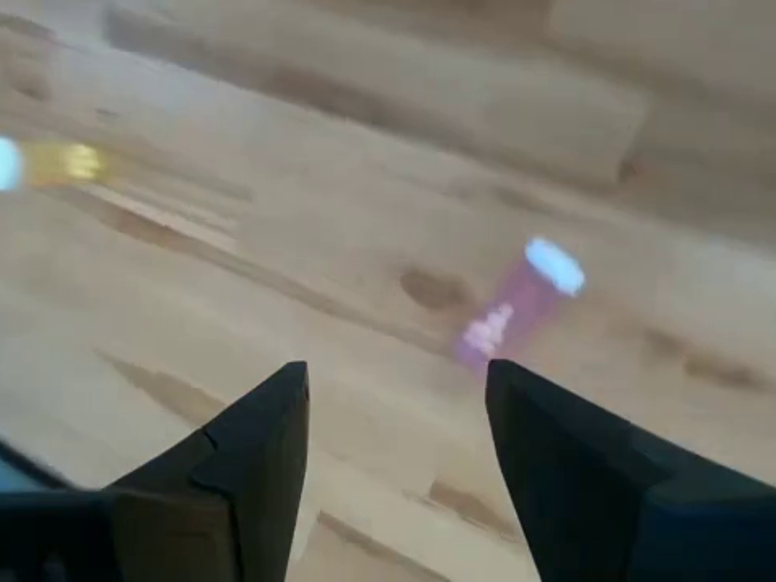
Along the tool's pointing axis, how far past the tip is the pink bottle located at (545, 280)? 128 mm.
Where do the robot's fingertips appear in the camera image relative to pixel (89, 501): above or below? Above.
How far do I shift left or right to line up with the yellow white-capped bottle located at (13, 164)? Left: 183 mm.
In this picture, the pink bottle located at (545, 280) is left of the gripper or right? Right.
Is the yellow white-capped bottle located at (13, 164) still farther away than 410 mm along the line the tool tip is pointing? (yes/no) No.
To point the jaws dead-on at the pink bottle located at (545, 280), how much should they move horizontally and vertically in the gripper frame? Right: 74 mm and down: 23 mm.
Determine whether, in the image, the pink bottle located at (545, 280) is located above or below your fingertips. Above.
